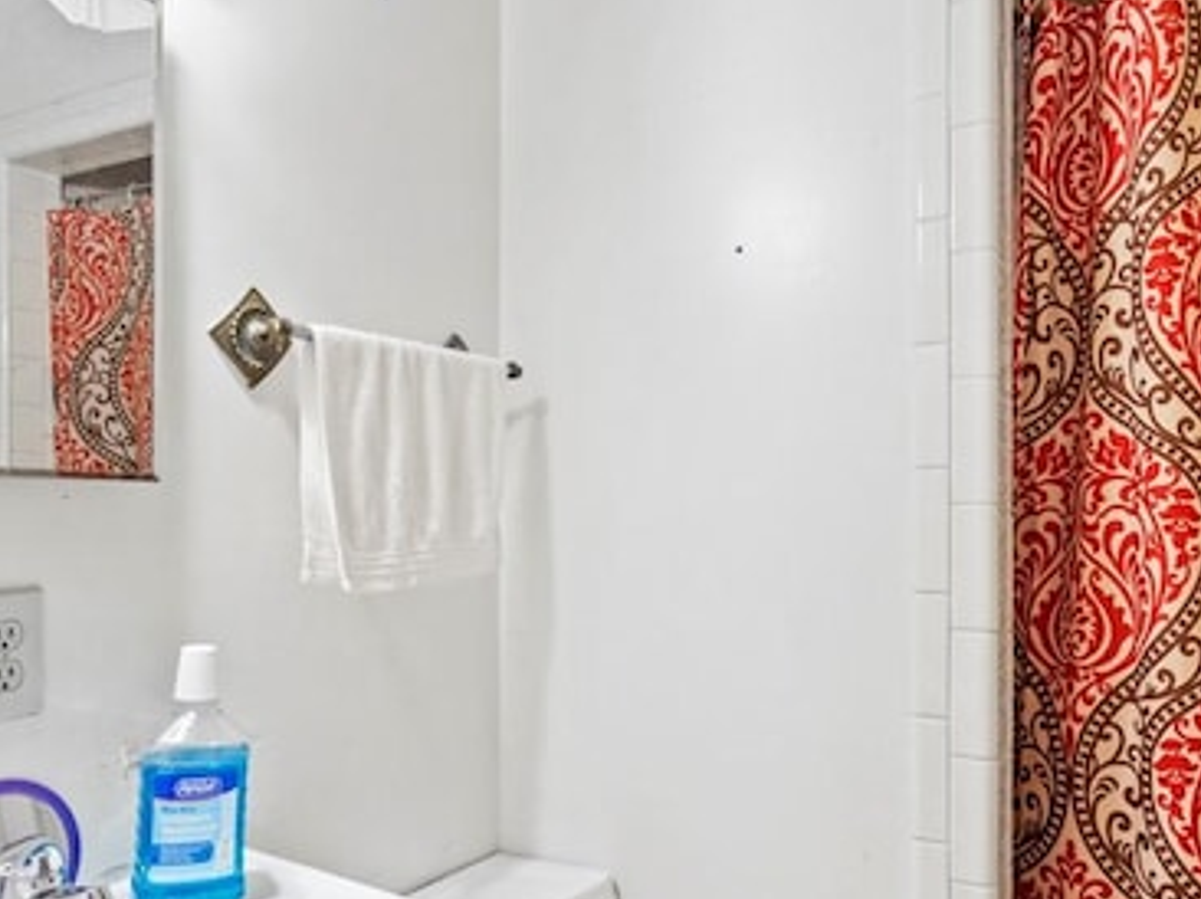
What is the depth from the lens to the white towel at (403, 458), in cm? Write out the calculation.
Edges: (381, 334), (381, 591)
True size across the view: about 29.5 cm
Size in pixels = 591 - 334 = 257 px
Focal length: about 1080 px
Distance = focal length * true size / size in pixels = 1080 * 29.5 / 257 = 124.0 cm
